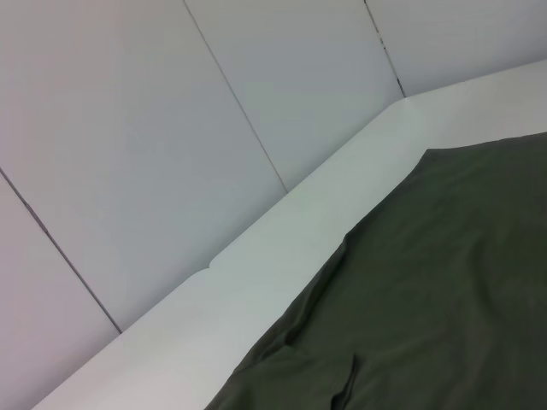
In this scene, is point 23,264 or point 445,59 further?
point 445,59

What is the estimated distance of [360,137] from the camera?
3.467ft

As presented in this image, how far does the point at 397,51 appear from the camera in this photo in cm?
109.8

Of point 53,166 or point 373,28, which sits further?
point 373,28

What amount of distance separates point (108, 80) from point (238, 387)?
51.5 cm

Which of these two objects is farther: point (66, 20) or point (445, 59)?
point (445, 59)

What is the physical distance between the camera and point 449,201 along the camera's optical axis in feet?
2.01

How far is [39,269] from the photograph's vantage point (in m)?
0.73

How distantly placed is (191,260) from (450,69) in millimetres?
628

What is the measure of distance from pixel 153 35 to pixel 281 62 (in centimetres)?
25.7

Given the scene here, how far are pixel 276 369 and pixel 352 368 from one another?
0.08 meters

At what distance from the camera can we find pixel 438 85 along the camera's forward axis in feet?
3.52

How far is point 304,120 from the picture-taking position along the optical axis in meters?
1.02

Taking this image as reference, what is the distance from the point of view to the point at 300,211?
33.76 inches

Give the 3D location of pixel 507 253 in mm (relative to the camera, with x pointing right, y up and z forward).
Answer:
(206, -41, 469)

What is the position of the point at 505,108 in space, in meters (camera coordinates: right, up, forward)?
(0.342, 0.150, 0.786)

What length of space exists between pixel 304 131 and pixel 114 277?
0.46 meters

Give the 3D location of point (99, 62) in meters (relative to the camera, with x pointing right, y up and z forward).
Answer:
(-0.263, 0.214, 0.771)

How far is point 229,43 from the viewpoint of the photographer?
2.978 ft

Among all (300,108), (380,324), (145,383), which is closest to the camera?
(380,324)

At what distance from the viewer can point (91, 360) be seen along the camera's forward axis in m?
0.76

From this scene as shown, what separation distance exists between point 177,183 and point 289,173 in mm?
241

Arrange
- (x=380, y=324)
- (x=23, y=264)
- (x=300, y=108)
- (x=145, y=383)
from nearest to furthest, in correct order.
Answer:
(x=380, y=324)
(x=145, y=383)
(x=23, y=264)
(x=300, y=108)
